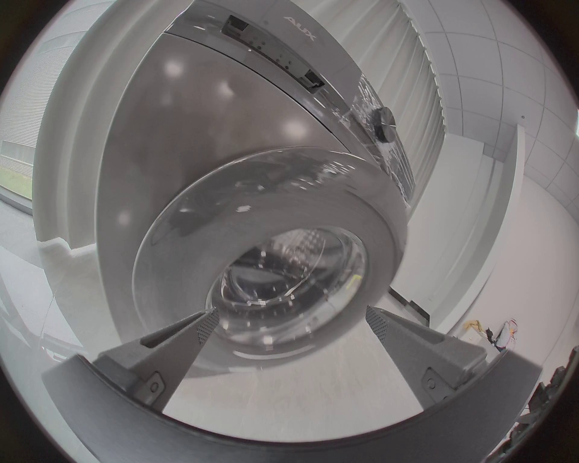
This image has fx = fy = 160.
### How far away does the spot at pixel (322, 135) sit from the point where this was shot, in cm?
It's 16.7cm away.

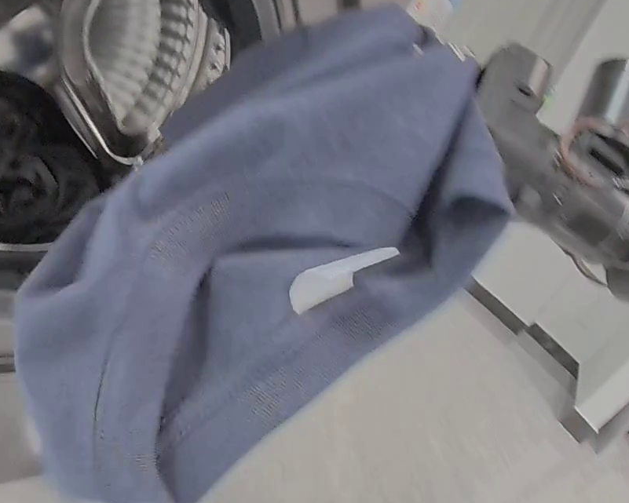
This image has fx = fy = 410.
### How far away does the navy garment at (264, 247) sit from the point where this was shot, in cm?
It's 14.9cm away.

